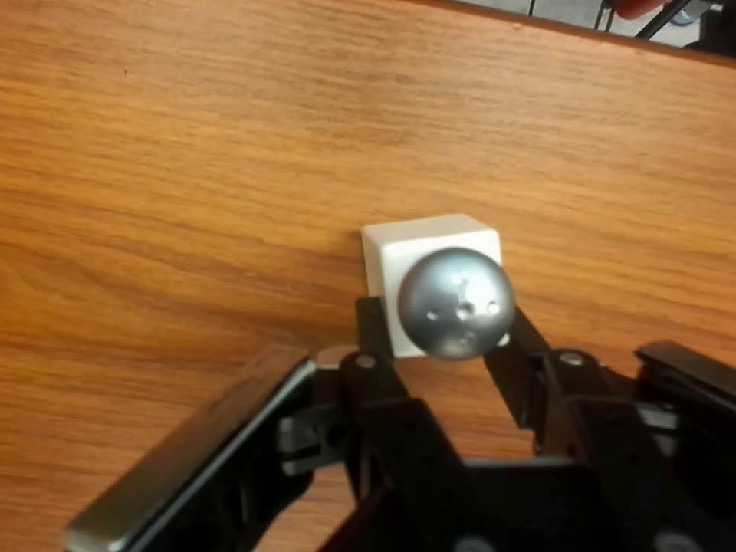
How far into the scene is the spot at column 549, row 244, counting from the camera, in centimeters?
22.5 centimeters.
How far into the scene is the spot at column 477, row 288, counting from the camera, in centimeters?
15.0 centimeters.
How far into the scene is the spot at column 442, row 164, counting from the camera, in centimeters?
21.6 centimeters.
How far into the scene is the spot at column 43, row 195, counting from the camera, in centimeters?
20.1 centimeters.
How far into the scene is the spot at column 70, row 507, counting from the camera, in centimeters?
22.0 centimeters.
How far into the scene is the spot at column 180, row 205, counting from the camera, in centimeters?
20.7 centimeters.
